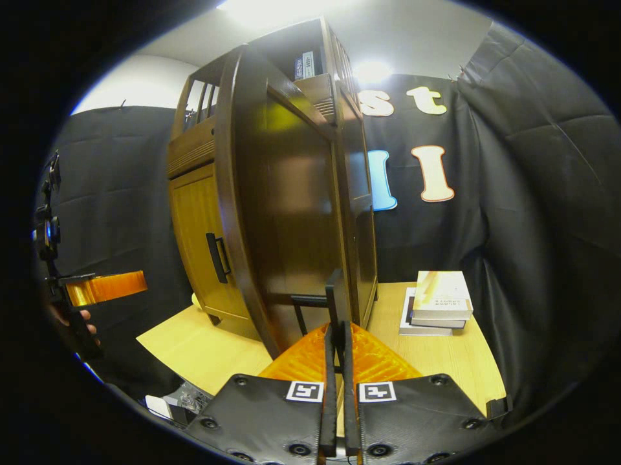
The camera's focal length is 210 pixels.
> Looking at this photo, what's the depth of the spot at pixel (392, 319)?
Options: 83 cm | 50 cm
50 cm
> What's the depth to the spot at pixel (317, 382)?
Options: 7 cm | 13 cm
7 cm
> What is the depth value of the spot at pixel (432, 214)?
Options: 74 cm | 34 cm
74 cm
